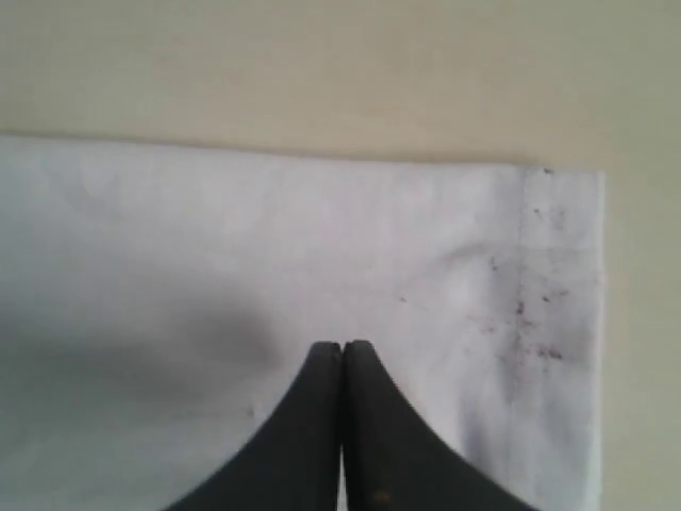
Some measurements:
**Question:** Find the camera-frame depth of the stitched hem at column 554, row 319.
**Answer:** approximately 152mm

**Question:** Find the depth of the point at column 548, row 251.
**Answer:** approximately 157mm

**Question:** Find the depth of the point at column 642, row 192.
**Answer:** approximately 159mm

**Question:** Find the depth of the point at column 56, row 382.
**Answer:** approximately 158mm

